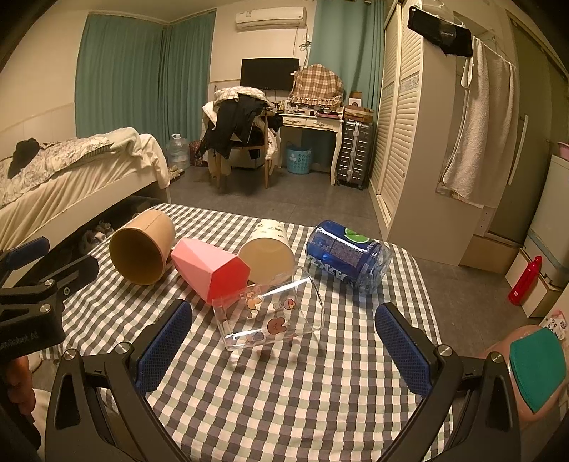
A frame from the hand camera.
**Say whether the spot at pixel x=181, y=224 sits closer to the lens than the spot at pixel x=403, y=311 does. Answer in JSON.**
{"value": false}

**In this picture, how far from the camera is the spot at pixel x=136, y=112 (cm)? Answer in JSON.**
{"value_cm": 233.7}

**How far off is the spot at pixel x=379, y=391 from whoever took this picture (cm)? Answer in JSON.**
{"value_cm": 16.0}

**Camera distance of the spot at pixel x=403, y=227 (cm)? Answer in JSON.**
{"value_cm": 115.9}

